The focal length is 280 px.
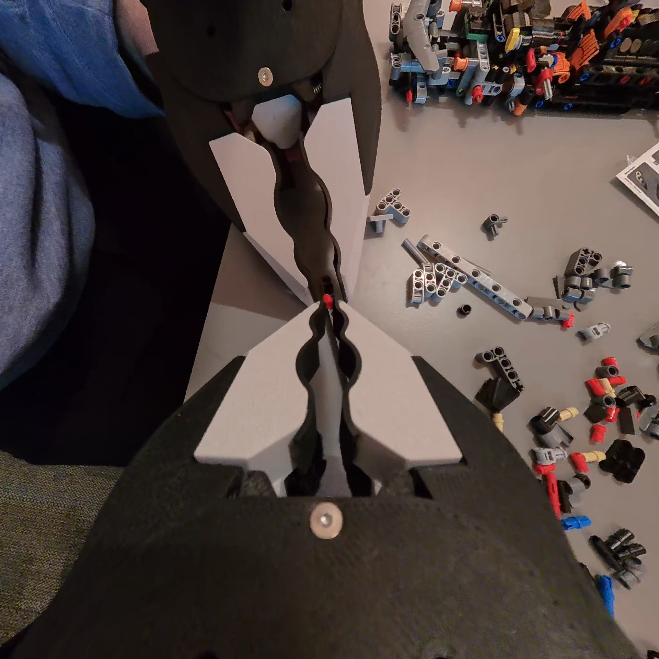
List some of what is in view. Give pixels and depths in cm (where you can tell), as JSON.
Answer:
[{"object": "long light grey beam", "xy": [481, 281], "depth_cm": 18.5}, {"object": "instruction booklet", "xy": [642, 182], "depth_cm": 21.3}, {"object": "partly built multicoloured model", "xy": [534, 53], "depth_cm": 21.1}, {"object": "red pin", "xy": [327, 300]}]

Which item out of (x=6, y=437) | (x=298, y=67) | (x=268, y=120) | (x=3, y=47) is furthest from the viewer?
(x=6, y=437)

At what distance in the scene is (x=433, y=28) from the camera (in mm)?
224

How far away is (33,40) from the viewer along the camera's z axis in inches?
7.36

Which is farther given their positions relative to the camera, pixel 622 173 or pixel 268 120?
pixel 622 173

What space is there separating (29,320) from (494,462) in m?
0.288

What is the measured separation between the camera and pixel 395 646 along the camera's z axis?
0.121 ft

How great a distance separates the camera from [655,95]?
0.226 m

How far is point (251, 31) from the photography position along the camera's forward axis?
0.106 metres

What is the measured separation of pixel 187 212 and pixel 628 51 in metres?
0.410

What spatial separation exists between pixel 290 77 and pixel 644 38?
29.9 centimetres

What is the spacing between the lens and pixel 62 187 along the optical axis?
23.5 cm

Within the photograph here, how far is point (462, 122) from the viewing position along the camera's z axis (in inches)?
9.00

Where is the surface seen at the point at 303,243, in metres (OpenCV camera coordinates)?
(-0.018, -0.062, 0.199)

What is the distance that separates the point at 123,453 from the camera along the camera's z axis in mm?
298

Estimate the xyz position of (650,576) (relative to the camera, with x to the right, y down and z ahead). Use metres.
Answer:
(0.177, 0.136, 0.152)

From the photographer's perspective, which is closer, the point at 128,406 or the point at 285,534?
the point at 285,534

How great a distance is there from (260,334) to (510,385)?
157mm
